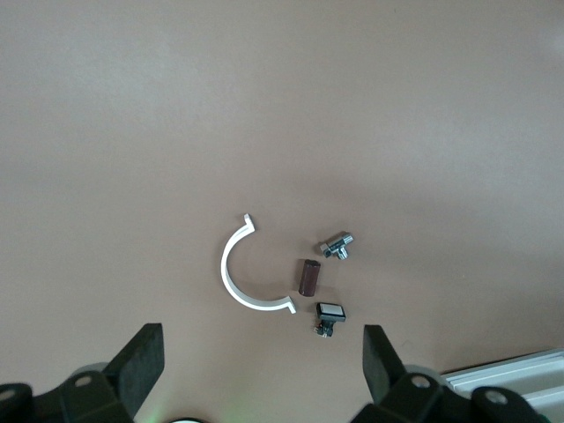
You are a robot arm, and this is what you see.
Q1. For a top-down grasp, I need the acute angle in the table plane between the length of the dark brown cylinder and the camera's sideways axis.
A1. 80°

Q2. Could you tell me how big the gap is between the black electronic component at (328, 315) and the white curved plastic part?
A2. 4.1 centimetres

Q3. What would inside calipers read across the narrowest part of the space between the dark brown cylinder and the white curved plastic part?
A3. 1.9 centimetres

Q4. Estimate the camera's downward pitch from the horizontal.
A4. 76°

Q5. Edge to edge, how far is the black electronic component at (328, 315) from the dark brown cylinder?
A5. 3.1 centimetres

